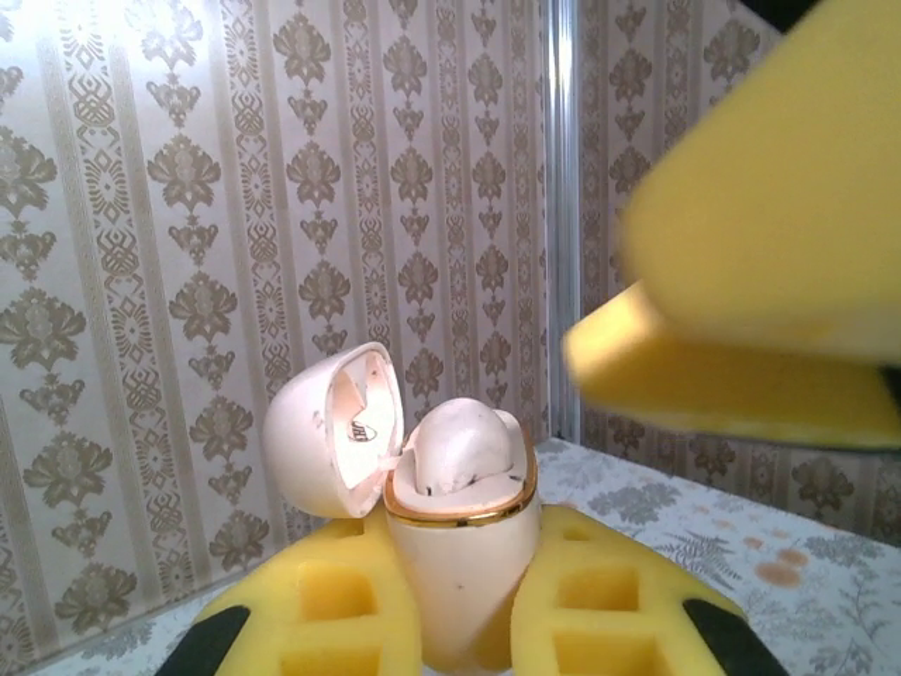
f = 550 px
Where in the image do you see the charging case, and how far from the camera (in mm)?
(458, 564), 68 millimetres

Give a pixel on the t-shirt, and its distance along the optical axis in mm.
Not visible.

